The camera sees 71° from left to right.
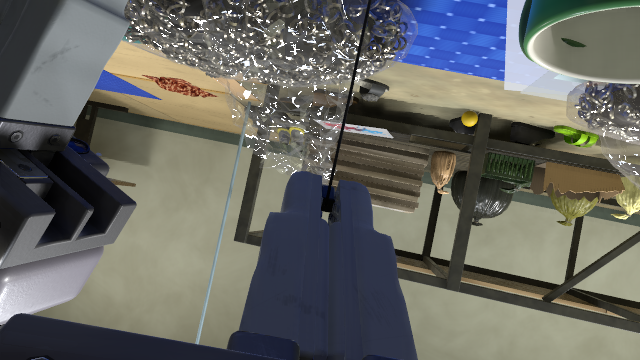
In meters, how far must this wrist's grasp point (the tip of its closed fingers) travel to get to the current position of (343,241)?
0.040

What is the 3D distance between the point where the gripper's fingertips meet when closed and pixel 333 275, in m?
0.052

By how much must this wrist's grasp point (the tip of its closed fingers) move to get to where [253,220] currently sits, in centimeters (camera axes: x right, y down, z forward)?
(-71.0, 42.1, 462.7)

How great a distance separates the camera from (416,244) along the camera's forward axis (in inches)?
183.37

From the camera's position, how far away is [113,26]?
0.503ft

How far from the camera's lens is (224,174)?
4.831 m

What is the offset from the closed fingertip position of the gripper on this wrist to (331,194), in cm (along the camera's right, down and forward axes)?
(0.3, -0.6, -0.7)

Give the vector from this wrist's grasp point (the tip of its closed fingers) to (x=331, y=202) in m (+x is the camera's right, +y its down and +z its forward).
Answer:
(0.003, -0.004, -0.010)

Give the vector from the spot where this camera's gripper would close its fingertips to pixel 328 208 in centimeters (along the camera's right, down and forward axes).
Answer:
(0.2, -0.2, -0.9)

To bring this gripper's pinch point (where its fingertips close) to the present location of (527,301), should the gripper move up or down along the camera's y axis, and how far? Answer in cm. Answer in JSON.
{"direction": "down", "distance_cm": 51.4}

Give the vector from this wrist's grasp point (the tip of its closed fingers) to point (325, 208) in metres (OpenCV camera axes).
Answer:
(0.001, -0.002, -0.009)

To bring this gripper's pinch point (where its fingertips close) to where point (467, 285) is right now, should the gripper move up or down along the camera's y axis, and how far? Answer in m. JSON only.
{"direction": "down", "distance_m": 0.454}

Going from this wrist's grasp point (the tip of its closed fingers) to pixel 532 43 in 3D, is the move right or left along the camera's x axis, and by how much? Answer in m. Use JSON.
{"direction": "right", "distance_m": 0.089}

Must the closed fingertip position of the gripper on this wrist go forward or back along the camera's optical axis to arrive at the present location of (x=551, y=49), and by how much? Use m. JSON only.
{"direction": "forward", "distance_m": 0.055}

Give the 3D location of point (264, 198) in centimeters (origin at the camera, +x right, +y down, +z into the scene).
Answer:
(-59.3, 19.8, 478.8)

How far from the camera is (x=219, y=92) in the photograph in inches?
108.37

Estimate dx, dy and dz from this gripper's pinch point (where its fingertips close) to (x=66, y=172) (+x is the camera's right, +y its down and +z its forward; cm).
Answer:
(-9.5, -1.4, 1.4)
